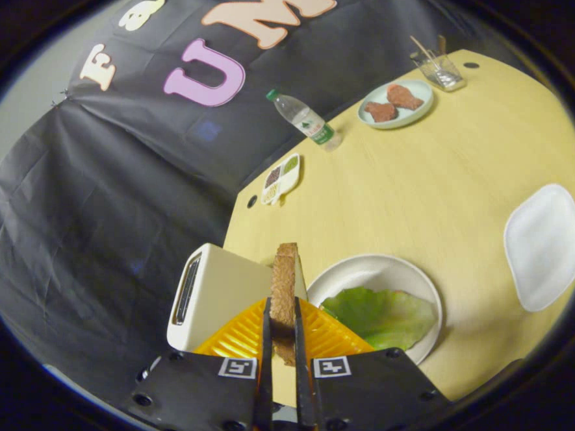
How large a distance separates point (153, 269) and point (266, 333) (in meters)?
0.86

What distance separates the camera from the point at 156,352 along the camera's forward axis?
57.6 cm

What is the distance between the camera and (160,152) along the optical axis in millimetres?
868

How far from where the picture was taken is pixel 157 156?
0.87 meters

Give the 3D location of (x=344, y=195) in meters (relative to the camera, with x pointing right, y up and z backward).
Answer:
(0.112, 0.046, -0.413)

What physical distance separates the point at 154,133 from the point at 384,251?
1.06 m

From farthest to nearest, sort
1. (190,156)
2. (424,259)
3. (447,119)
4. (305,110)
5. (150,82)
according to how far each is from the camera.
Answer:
(190,156) → (150,82) → (305,110) → (447,119) → (424,259)

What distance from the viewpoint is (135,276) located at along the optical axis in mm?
671

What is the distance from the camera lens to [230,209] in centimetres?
107.0

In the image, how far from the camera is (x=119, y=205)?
707mm

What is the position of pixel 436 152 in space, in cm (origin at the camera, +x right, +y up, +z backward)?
(25.6, 12.7, -28.7)

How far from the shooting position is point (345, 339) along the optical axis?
0.09m

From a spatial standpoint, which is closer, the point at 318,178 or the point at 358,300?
the point at 358,300

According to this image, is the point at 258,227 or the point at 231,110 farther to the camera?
the point at 231,110

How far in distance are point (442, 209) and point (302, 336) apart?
266 mm

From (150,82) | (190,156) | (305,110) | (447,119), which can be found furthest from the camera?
(190,156)

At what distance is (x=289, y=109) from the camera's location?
0.46 meters

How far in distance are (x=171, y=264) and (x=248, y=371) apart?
89.7cm

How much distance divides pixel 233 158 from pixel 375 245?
0.81 metres

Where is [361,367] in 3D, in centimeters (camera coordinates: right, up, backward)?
(2.9, -6.6, -5.8)

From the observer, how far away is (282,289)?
0.412ft

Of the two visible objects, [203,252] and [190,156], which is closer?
[203,252]

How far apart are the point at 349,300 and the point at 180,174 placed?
0.98 m
